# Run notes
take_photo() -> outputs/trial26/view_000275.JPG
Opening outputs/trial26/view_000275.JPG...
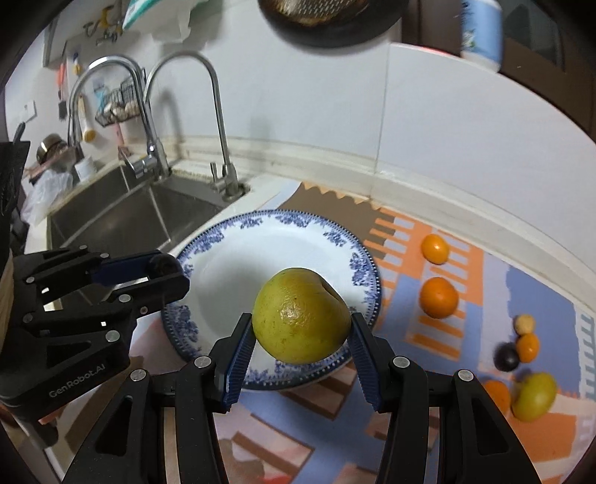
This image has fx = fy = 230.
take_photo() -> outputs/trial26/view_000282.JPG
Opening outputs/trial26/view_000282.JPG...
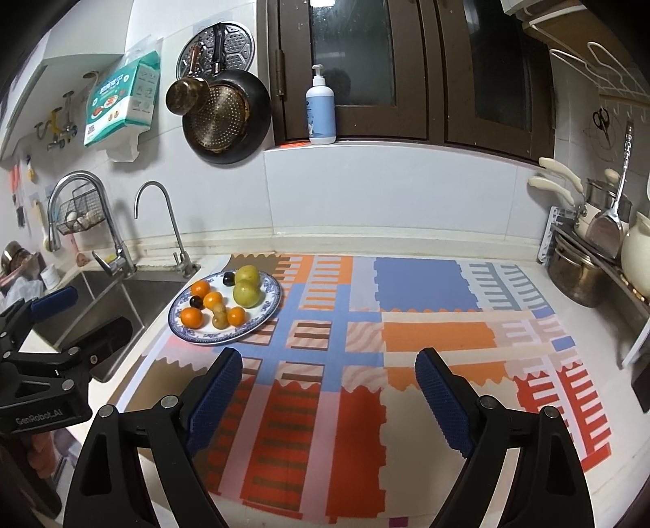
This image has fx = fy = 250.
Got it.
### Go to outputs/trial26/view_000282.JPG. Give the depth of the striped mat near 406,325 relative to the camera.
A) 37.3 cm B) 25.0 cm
A

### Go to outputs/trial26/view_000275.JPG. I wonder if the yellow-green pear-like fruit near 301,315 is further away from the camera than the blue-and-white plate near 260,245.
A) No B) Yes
A

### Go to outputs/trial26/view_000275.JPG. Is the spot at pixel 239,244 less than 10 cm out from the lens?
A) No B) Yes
A

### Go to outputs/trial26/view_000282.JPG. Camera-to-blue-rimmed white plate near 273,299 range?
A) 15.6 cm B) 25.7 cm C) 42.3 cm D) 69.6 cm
C

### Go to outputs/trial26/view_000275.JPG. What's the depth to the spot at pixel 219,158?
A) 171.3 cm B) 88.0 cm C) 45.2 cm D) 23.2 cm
C

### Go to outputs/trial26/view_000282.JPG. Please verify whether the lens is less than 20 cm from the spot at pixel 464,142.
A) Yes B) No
B

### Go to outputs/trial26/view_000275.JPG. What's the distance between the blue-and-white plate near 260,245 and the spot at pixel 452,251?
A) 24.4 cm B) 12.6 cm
A

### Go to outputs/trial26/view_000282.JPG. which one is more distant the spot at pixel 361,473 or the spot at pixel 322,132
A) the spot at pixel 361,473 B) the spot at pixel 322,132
B

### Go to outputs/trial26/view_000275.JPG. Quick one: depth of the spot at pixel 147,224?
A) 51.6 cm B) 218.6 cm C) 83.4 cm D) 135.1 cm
A

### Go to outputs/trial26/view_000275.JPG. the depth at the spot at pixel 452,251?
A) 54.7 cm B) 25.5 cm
B

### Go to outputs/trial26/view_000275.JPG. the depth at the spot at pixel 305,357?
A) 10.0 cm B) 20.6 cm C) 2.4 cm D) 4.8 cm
A

